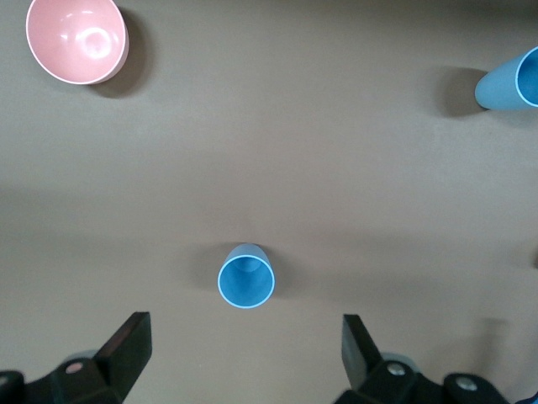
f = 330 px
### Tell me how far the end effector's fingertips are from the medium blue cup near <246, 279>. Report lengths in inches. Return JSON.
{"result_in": 14.5}

